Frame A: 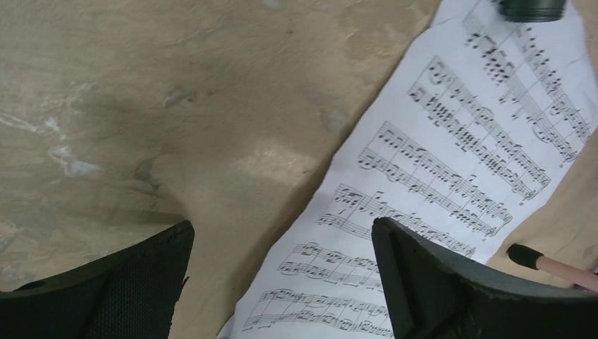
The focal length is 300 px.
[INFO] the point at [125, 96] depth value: 0.114 meters
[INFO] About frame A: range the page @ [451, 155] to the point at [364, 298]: 0.136 meters
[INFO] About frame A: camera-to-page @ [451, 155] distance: 0.198 meters
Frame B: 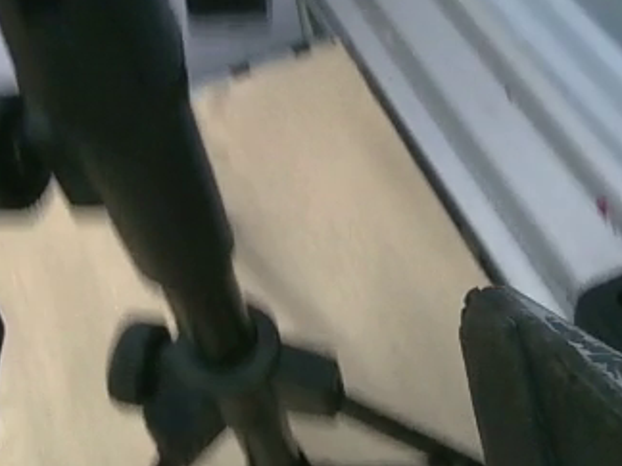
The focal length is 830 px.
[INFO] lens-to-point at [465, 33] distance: 0.339 meters
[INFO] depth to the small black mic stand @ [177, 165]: 0.123 meters
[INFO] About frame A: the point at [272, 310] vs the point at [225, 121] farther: The point at [272, 310]
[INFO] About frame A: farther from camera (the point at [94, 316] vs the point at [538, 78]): The point at [538, 78]
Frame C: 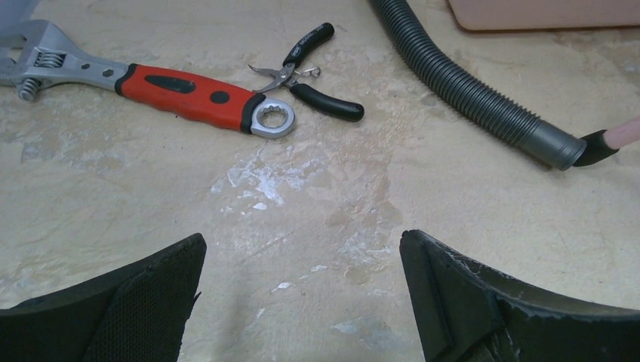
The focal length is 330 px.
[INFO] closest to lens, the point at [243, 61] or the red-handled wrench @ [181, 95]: The red-handled wrench @ [181, 95]
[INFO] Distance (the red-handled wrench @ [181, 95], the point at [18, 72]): 0.130 meters
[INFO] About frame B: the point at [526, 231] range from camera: 0.282 meters
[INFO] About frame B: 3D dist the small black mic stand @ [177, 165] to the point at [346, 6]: 0.254 meters
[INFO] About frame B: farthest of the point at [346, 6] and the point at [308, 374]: The point at [346, 6]
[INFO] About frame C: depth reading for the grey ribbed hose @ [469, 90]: 0.234 meters
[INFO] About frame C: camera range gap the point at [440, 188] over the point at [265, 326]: 0.041 meters
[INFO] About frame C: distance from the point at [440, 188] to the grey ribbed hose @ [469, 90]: 0.077 meters
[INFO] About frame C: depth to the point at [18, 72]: 0.243 meters
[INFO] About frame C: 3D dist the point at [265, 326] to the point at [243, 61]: 0.206 meters
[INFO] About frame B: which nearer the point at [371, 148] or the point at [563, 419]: The point at [563, 419]
